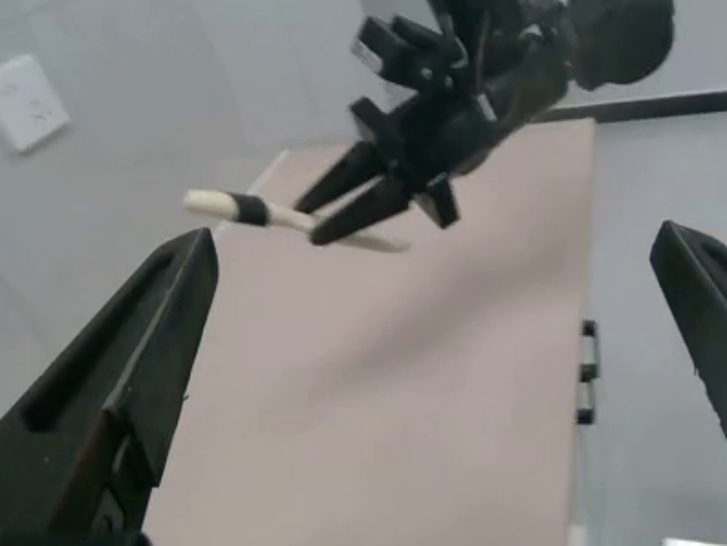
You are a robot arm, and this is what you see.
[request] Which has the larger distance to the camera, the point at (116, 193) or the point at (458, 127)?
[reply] the point at (116, 193)
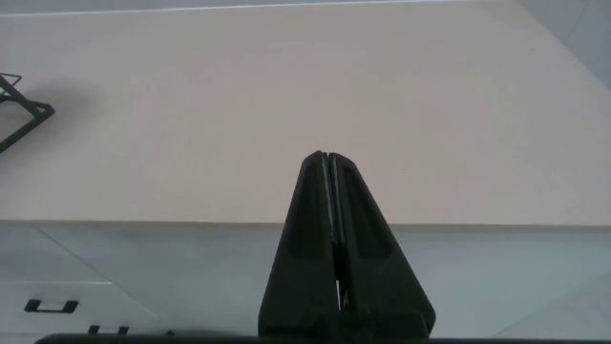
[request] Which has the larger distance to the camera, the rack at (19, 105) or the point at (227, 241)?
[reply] the rack at (19, 105)
